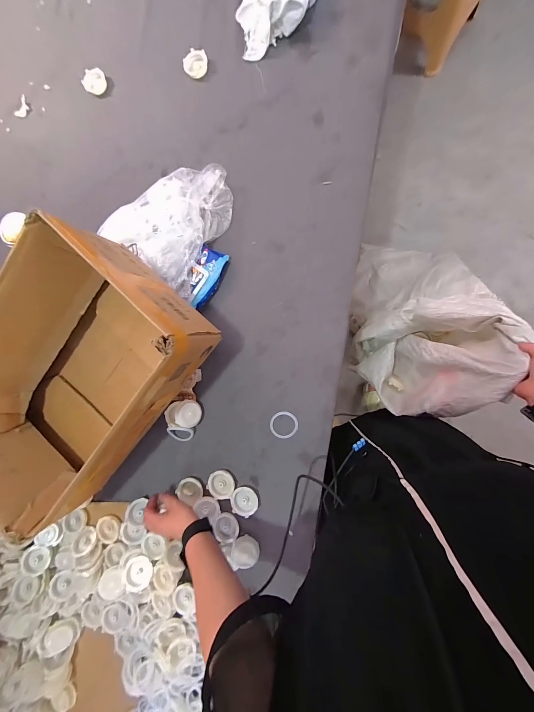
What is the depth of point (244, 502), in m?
0.588
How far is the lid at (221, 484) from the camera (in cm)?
60.3
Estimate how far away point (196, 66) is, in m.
0.653
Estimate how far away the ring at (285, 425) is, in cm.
59.3
